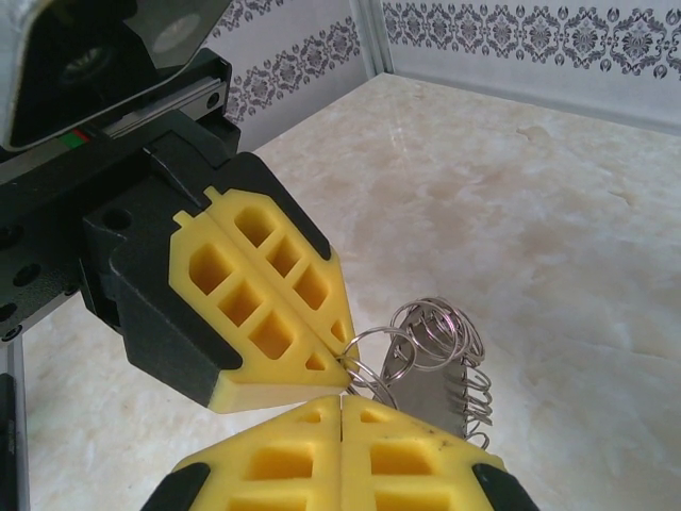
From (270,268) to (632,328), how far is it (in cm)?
31.5

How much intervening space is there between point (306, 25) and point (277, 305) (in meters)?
0.742

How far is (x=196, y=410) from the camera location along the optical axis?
0.373m

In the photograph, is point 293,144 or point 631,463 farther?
point 293,144

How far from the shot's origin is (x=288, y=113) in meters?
0.774

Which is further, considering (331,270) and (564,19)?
(564,19)

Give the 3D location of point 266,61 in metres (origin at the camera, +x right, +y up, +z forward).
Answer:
(-0.126, 0.338, 0.709)

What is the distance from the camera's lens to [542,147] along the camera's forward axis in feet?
1.625

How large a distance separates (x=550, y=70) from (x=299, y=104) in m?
0.423

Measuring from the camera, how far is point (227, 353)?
9.8 centimetres

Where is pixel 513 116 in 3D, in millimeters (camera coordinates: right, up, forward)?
(232, 192, 558)

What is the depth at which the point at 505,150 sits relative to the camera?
510 mm

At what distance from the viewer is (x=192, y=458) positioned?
0.217 ft

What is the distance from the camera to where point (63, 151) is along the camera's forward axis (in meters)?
0.098

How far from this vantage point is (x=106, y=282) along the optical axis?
11.2cm

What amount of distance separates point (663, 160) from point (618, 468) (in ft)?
1.074

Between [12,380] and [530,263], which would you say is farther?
[12,380]
